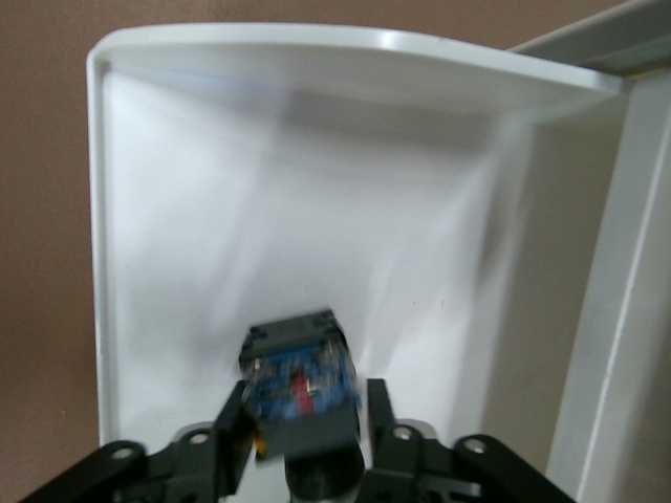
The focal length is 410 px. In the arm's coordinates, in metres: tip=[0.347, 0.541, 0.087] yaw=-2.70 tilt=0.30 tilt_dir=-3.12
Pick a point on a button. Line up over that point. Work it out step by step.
Button: pixel (302, 384)
Where the gripper would land: (311, 400)
Gap right in the image: about -0.004 m
Gap up in the image: about 0.010 m
Image right, in the arm's axes = (cos(yaw), sin(yaw)) = (cos(-2.70), sin(-2.70)) = (-0.904, -0.427)
Image up, in the arm's axes = (-sin(yaw), cos(yaw)) = (0.427, -0.904)
Move = gap right * image right + gap up * image up = -0.004 * (-0.904, -0.427) + 0.010 * (0.427, -0.904) = (0.008, -0.007) m
Target = tip + move = (0.347, 0.541) + (0.008, -0.007) = (0.355, 0.534) m
Distance to move = sqrt(0.008^2 + (-0.007)^2) = 0.011 m
Lined up already (within 0.02 m)? 0.011 < 0.02, so yes
